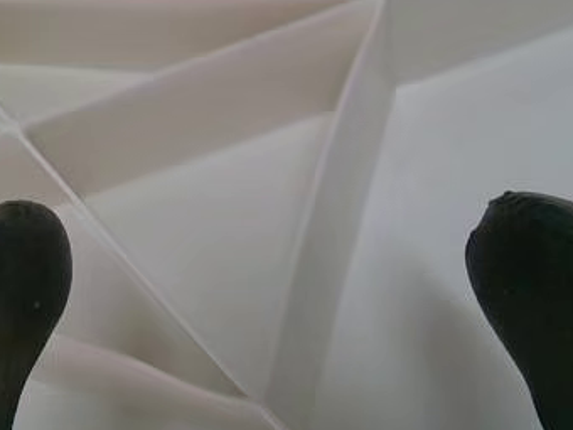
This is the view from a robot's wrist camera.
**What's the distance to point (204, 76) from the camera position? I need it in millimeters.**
164

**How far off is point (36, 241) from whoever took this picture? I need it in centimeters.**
9.0

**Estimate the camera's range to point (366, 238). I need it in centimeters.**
15.4

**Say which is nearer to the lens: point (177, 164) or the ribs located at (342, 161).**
ribs located at (342, 161)

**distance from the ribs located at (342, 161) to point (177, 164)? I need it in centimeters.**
4.7

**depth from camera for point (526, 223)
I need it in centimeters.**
9.2

